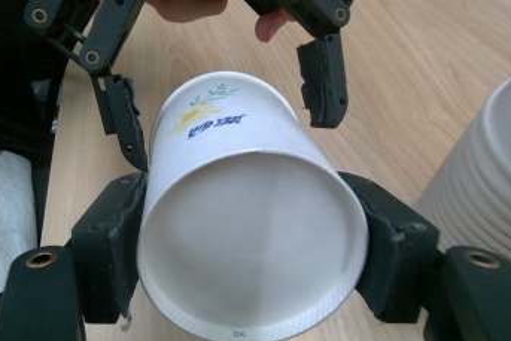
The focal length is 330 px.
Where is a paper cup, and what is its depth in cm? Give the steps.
Pixel: (254, 238)
Edge pixels: (147, 198), (366, 224)
Span in pixels = sqrt((366 - 147)**2 + (224 - 198)**2) = 221 px
Physical span ~ 4.8 cm
Distance = focal length * physical span / span in pixels = 330 * 4.8 / 221 = 7.2 cm
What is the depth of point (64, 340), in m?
0.049
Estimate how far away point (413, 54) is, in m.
0.283
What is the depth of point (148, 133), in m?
0.284
